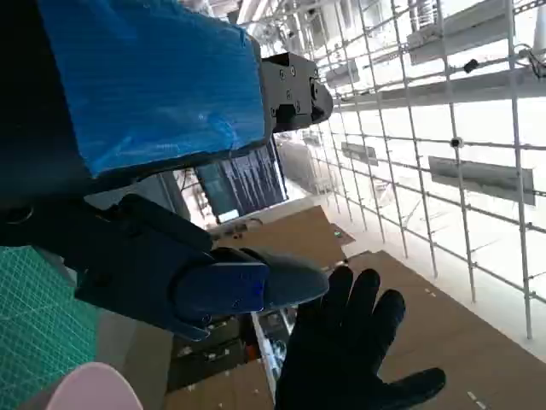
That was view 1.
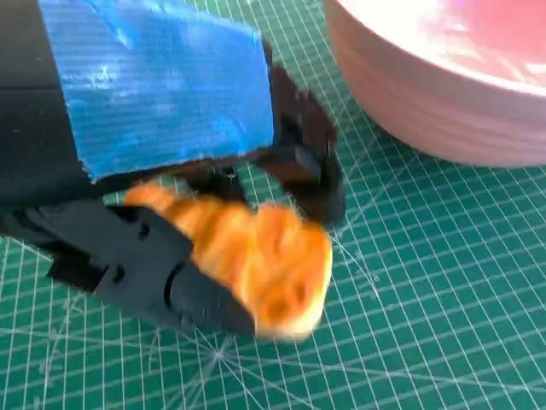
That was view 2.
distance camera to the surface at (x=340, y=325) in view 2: 0.17 m
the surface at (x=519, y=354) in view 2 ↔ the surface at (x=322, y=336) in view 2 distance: 0.09 m
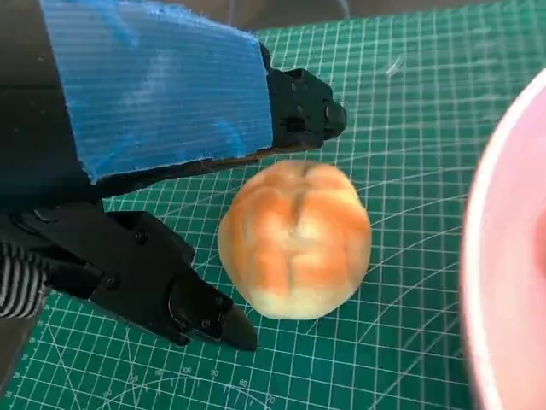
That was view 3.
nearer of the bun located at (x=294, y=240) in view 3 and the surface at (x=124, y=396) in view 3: The bun located at (x=294, y=240) in view 3
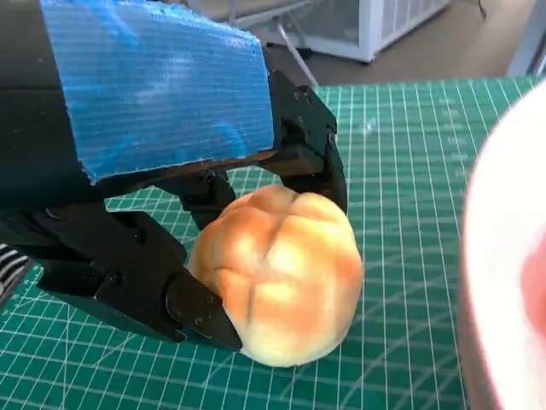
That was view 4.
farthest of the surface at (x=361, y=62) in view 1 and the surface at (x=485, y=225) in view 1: The surface at (x=361, y=62) in view 1
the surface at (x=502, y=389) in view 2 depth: 0.15 m
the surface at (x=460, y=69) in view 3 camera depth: 0.21 m
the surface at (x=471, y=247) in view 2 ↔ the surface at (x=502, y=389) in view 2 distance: 0.07 m
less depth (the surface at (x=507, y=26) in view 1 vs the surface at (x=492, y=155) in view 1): The surface at (x=507, y=26) in view 1
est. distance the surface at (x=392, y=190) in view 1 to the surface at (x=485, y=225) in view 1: 1.26 m
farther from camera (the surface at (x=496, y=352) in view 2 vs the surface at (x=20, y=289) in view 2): The surface at (x=20, y=289) in view 2
